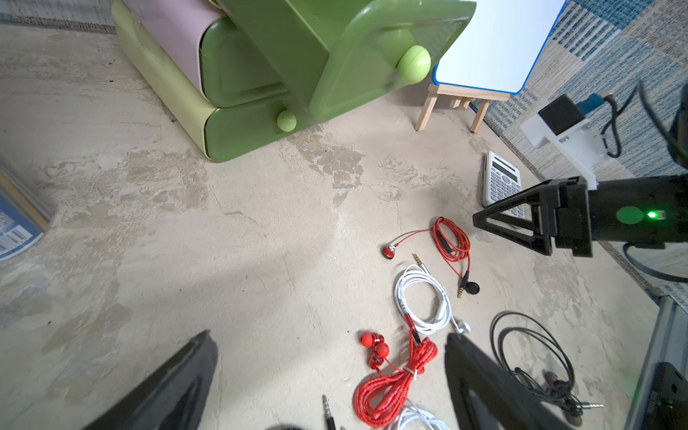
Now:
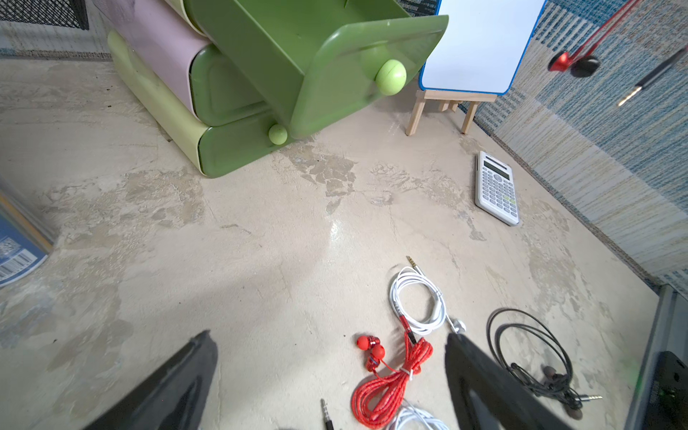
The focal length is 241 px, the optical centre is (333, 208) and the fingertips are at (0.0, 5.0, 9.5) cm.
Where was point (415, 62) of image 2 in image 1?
[436, 52]
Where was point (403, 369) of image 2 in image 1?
[407, 369]
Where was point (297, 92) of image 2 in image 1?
[320, 72]
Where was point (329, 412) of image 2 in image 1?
[331, 408]
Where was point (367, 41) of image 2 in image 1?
[397, 20]
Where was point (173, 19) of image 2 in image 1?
out of view
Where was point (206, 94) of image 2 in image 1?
[216, 71]
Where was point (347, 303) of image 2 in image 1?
[352, 298]
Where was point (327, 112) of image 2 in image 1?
[347, 97]
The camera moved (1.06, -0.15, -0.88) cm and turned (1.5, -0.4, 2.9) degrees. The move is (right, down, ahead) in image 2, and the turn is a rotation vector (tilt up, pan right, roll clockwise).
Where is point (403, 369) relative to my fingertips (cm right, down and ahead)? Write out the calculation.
Same point in image 1: (407, 369)
Lens distortion: small, but non-square pixels can throw off triangulation
Estimated depth: about 22.6 cm
Right of the camera: about 6.6 cm
Down from the camera: about 14.2 cm
Offset = (right, down, depth) - fingertips = (6.6, 14.2, 22.6) - (0.0, 5.0, 9.5) = (6.6, 9.2, 13.1) cm
Between the fingers? no
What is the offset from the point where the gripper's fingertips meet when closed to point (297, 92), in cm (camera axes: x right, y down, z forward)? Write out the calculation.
Same point in image 1: (320, 72)
Lens distortion: small
Without the rotation = (320, 72) rotated by (-1.5, 0.4, -2.9) degrees = (315, 81)
Disparity in x = 315 - 297 = 18 px
Pixels from centre = 315 - 333 = -18 px
Depth = (focal length * move right - pixels from centre * move ahead) / disparity = (241 * 1.06 - (-18) * (-0.88)) / 18 = (255.46 - 15.84) / 18 = 239.62 / 18 = 13.3 cm
Right of the camera: about -1.9 cm
Down from the camera: about -6.0 cm
Offset = (right, down, depth) - fingertips = (-1.9, -6.0, 13.3) - (0.0, 5.0, 9.5) = (-1.9, -11.0, 3.8) cm
Between the fingers? no
